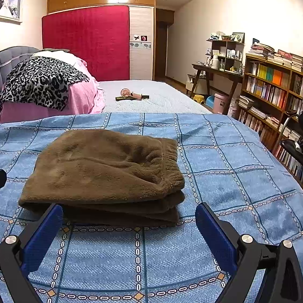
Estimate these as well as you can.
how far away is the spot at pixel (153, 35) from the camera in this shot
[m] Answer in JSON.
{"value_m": 3.07}

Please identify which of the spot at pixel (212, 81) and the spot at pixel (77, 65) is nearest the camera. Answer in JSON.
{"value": "spot at pixel (77, 65)"}

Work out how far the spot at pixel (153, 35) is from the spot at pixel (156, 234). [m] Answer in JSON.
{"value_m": 3.94}

